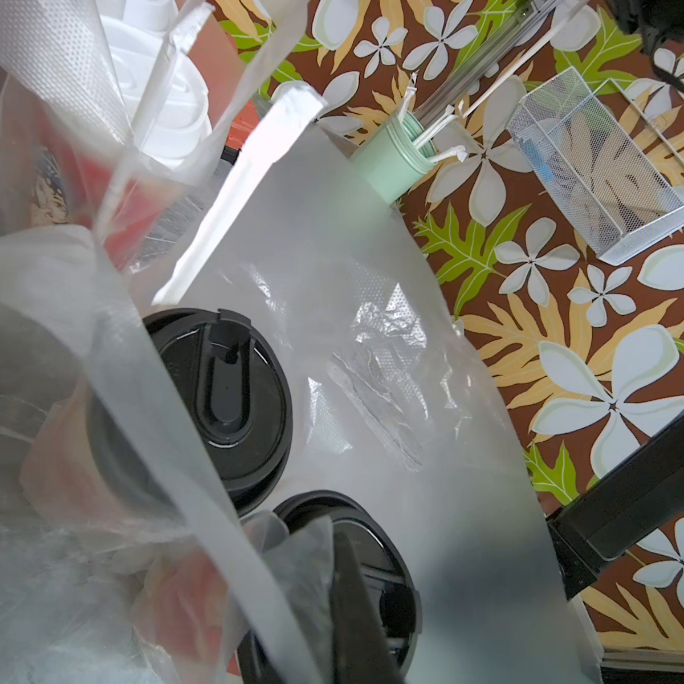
Prompt: If you trim the photo inward from its right edge, which gets cut off first, the long white straw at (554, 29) or the green cup?
Response: the long white straw

Prompt: Is pulling the long white straw to the left in the photo a way to move it away from the green cup?
Response: no

